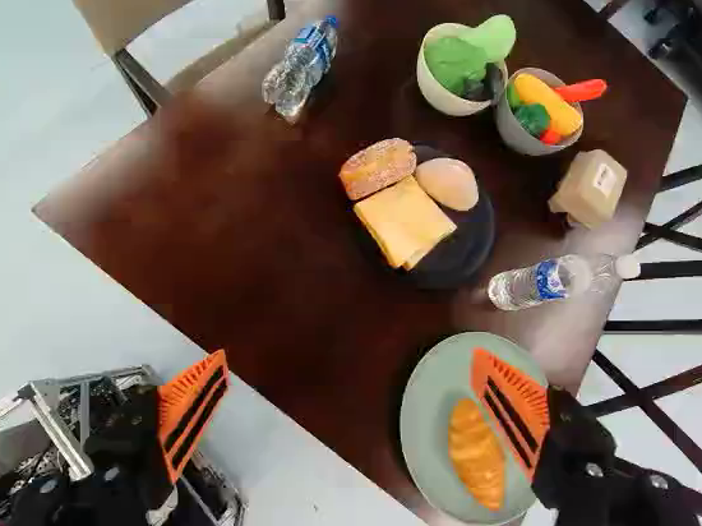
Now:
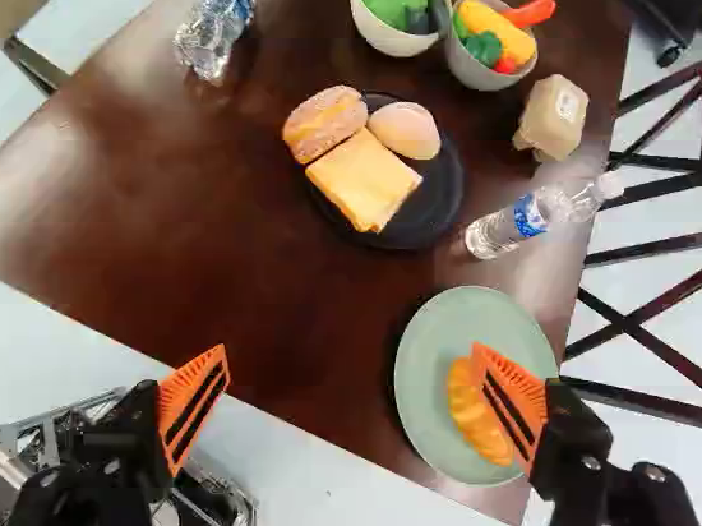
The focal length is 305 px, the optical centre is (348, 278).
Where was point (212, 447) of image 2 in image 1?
[216, 437]
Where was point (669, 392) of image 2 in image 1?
[683, 476]
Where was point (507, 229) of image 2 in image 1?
[528, 286]
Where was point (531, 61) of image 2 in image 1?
[576, 135]
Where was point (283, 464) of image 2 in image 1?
[278, 469]
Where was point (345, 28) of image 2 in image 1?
[409, 86]
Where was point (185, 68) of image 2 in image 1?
[268, 105]
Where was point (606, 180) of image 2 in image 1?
[624, 263]
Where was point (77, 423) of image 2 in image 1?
[107, 390]
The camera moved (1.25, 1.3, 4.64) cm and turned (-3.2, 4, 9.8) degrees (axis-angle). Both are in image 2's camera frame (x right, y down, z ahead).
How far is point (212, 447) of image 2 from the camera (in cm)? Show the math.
Same point in image 1: (216, 437)
Lens distortion: small
With the camera's turn undone = (216, 437) rotated by (3.2, -4, -9.8) degrees = (222, 442)
Parallax in x = 222 - 212 = 10 px
Pixels from centre = 222 - 348 = -126 px
Depth = (focal length × move right - pixels from centre × move ahead) / parallax = (305 × 1.25 - (-126) × 4.64) / 10 = (381.25 - (-584.64)) / 10 = 965.89 / 10 = 96.6 cm
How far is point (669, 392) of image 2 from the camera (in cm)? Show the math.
Same point in image 1: (683, 476)
Lens distortion: too large to triangulate
Estimated depth ≈ 149.9 cm
